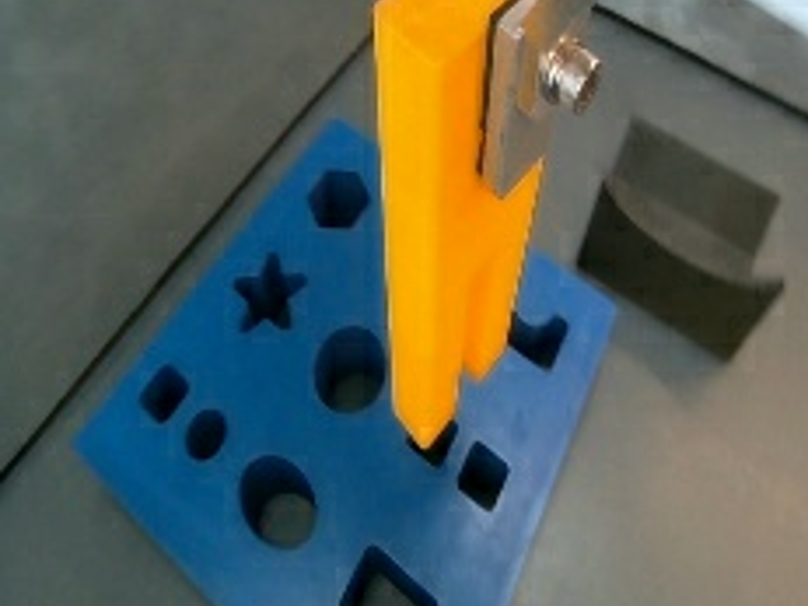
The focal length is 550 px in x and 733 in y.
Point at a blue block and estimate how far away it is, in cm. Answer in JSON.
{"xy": [246, 418], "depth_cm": 30.4}
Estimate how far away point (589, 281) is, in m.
0.415
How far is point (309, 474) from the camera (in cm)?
29.2
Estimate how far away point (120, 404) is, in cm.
30.5
